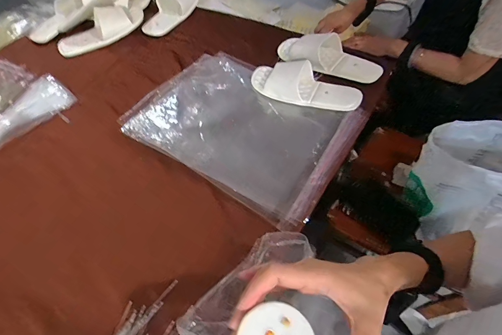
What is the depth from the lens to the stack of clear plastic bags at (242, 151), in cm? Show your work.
Edge pixels: (145, 95), (317, 200)
Real span parallel to the image plane ≈ 39.1 cm
Span in the image = √((317 − 145)² + (200 − 95)²) = 202 px
Focal length ≈ 300 px
Depth = focal length × real span / span in the image = 300 × 39.1 / 202 = 58.1 cm
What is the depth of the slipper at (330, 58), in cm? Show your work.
Edge pixels: (279, 44), (383, 70)
Real span parallel to the image plane ≈ 23.9 cm
Span in the image = √((383 − 279)² + (70 − 44)²) = 107 px
Depth = focal length × real span / span in the image = 300 × 23.9 / 107 = 67.0 cm
